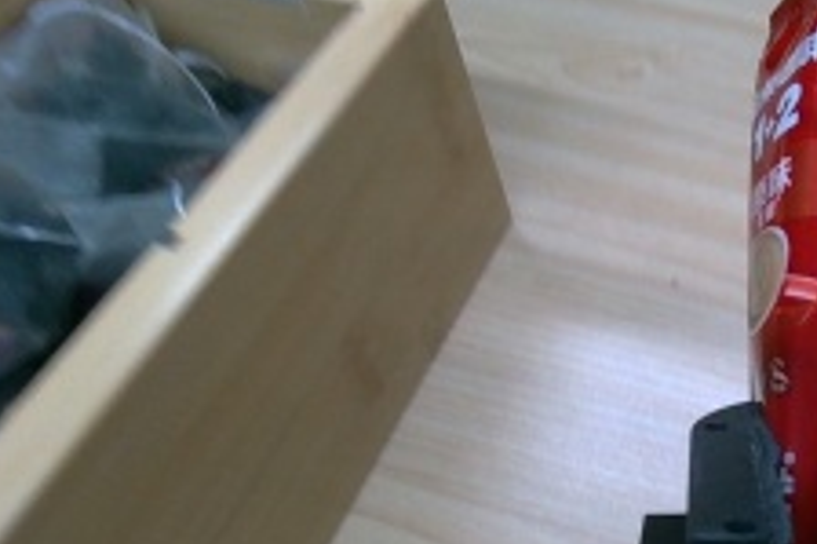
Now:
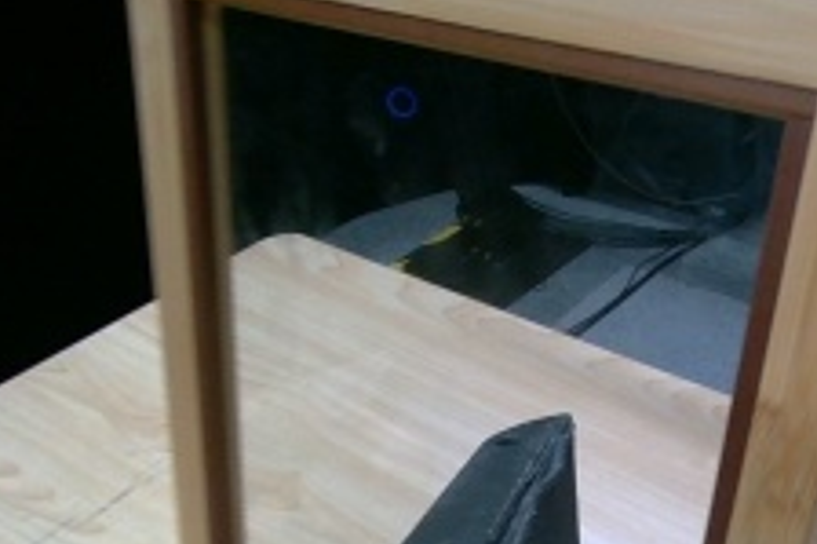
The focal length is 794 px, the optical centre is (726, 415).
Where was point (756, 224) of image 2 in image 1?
out of view
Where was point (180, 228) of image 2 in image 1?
out of view
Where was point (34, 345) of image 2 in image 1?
out of view
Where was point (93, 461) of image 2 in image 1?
out of view
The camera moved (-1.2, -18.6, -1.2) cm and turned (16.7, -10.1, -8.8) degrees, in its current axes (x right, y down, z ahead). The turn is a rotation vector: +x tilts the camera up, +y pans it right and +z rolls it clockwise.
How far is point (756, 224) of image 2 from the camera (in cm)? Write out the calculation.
Match in image 1: out of view, so can't triangulate
Depth by eye: about 15.5 cm
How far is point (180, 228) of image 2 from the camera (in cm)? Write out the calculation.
Match in image 1: out of view, so can't triangulate
Depth by eye: about 23.1 cm
